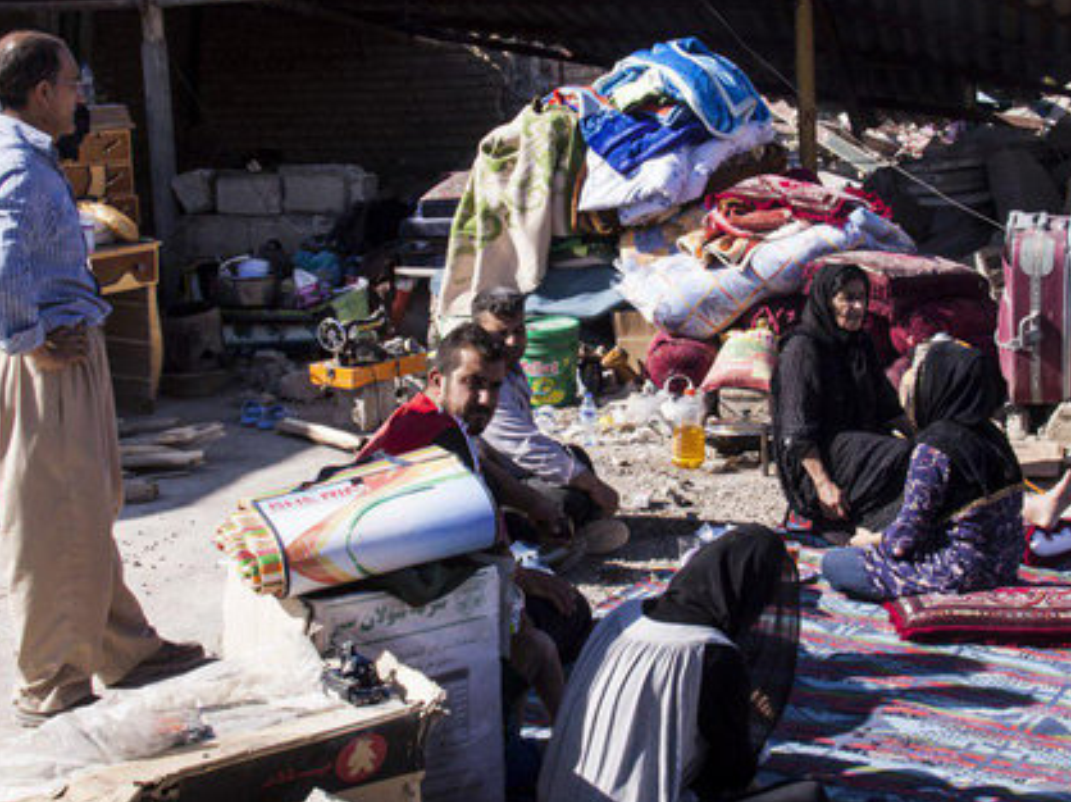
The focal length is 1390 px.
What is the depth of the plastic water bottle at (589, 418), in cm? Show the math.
Endpoints: (587, 388), (591, 447)
Actual size ~ 32.7 cm
Size in the image = sqrt((591 - 587)**2 + (447 - 388)**2) = 59 px
Distance from the camera = focal length * actual size / size in the image = 1390 * 32.7 / 59 = 770.4 cm
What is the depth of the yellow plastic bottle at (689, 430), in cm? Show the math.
Endpoints: (689, 390), (689, 469)
Actual size ~ 39.4 cm
Size in the image = 469 - 390 = 79 px
Distance from the camera = focal length * actual size / size in the image = 1390 * 39.4 / 79 = 693.2 cm
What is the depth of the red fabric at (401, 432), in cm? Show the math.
Endpoints: (358, 451), (458, 434)
Actual size ~ 30.0 cm
Size in the image = sqrt((458 - 358)**2 + (451 - 434)**2) = 101 px
Distance from the camera = focal length * actual size / size in the image = 1390 * 30.0 / 101 = 412.9 cm
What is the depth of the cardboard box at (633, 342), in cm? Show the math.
Endpoints: (636, 310), (636, 368)
Actual size ~ 35.7 cm
Size in the image = 368 - 310 = 58 px
Distance from the camera = focal length * actual size / size in the image = 1390 * 35.7 / 58 = 855.6 cm
